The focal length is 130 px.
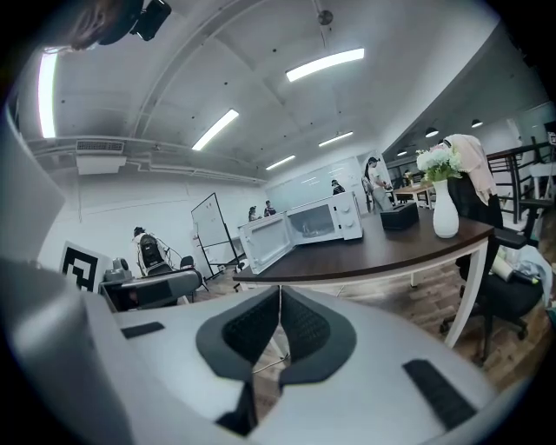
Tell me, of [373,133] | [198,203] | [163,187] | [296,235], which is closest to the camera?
[296,235]

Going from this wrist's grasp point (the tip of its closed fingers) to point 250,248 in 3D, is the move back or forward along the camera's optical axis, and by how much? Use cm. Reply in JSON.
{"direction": "forward", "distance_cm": 49.4}

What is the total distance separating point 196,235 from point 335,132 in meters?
5.99

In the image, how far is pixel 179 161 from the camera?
286.2 cm

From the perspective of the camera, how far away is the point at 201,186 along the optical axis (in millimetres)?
3610

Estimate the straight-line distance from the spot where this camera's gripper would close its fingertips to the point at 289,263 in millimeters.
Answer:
555

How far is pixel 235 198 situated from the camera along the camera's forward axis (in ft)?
15.43

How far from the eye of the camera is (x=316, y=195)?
5.20 m

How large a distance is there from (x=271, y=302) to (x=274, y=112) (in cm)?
447.6

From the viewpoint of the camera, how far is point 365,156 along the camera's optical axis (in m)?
4.37

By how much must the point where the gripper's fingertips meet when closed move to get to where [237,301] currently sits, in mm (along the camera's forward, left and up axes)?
(-28, 22, 0)

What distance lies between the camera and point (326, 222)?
29.87 inches

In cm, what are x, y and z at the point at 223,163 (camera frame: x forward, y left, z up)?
(418.9, 198.6, 205.3)

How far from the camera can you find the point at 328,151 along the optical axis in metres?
4.96

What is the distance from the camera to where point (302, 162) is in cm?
549.3

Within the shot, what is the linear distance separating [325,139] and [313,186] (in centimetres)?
205.5

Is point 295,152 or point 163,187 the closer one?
point 163,187

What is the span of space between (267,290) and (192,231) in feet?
12.35

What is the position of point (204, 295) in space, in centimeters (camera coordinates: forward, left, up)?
(212.2, 145.0, -141.8)

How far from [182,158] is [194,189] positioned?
3.146 ft

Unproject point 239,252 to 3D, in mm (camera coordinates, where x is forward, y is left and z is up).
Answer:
(3956, 1280, -954)

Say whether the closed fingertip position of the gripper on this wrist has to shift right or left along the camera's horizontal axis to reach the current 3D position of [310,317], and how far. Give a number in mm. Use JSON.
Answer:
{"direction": "right", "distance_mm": 26}

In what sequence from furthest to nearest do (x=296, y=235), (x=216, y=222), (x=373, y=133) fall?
(x=373, y=133) > (x=216, y=222) > (x=296, y=235)

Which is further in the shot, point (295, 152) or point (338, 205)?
point (295, 152)

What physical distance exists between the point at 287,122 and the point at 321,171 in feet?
7.63

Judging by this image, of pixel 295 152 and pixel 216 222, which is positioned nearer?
pixel 216 222

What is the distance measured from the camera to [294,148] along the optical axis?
539.3 centimetres
